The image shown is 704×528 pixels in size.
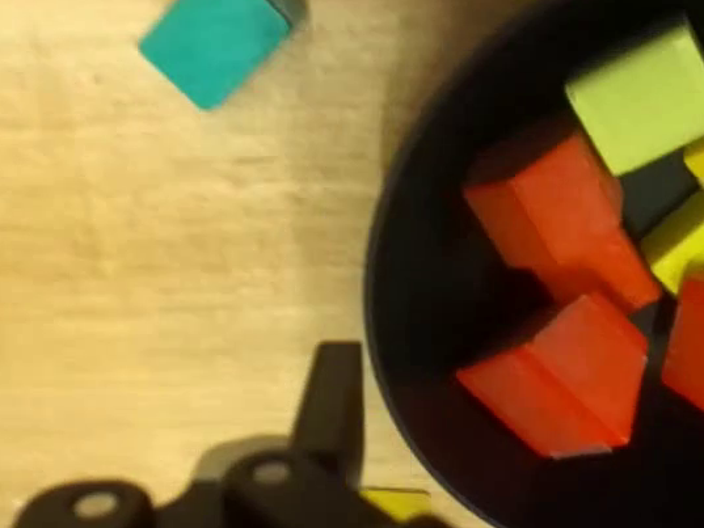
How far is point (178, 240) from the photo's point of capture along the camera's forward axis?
0.30m

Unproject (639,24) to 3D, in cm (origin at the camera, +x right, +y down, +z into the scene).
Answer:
(7.5, -6.2, 24.6)

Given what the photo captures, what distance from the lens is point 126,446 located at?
13.28 inches

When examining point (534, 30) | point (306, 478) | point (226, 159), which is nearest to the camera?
point (306, 478)

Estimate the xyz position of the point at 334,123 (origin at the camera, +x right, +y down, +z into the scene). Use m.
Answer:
(-0.004, -0.041, 0.284)

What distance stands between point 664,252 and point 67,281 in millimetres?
183

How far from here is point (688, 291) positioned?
0.862 ft

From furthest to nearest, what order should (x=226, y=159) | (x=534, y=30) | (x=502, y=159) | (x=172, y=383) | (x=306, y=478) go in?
(x=172, y=383) → (x=226, y=159) → (x=502, y=159) → (x=534, y=30) → (x=306, y=478)

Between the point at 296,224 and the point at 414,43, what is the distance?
0.07 metres

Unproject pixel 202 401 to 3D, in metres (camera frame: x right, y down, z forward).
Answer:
(-0.049, 0.046, 0.327)

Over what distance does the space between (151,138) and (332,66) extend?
2.27 inches

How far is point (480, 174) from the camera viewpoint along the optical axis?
10.12 inches

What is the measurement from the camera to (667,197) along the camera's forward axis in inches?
11.08

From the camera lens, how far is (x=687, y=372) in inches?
10.59

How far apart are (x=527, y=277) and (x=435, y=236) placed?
0.150 feet

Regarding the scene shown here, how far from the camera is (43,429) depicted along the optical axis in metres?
0.34

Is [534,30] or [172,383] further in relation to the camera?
[172,383]

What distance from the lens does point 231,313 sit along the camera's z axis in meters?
0.31

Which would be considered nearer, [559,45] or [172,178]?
[559,45]

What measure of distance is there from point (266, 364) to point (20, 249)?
8.3 centimetres

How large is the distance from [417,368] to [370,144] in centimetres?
7.1

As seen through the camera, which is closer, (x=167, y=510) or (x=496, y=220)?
(x=167, y=510)

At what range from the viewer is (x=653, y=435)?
0.30m
